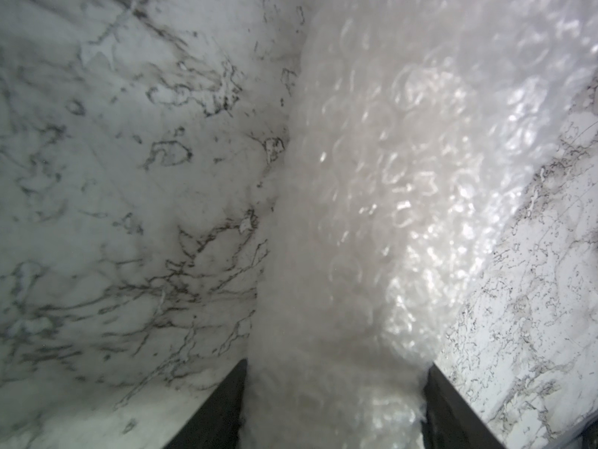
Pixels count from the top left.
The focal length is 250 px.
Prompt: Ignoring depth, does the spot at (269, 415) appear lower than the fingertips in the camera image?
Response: yes

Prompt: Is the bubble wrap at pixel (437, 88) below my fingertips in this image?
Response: no

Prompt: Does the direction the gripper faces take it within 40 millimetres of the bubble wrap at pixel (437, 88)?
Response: no

